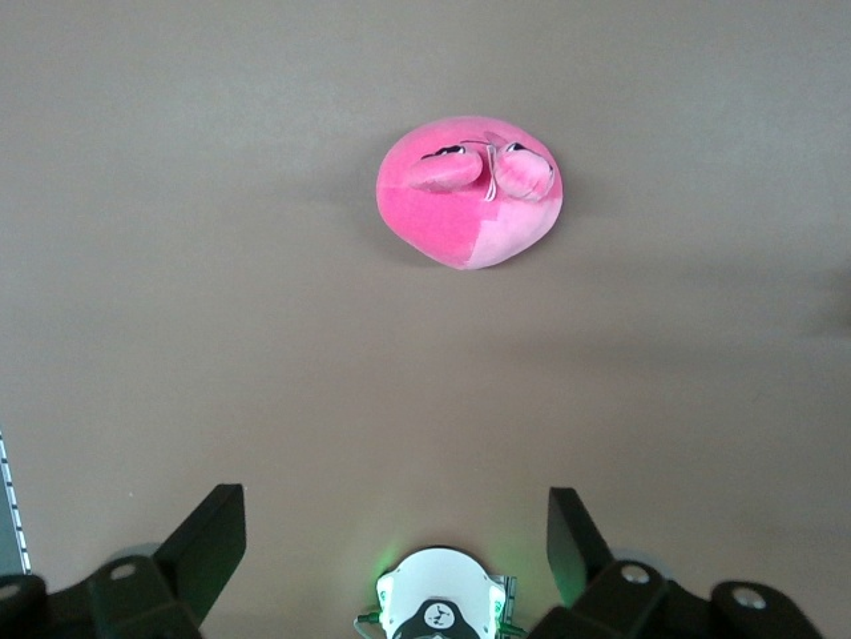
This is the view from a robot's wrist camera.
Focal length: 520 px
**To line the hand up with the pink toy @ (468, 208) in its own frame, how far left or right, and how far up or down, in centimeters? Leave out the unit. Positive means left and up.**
(-4.4, 13.8)

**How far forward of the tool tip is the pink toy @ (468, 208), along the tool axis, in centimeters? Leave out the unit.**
29.8

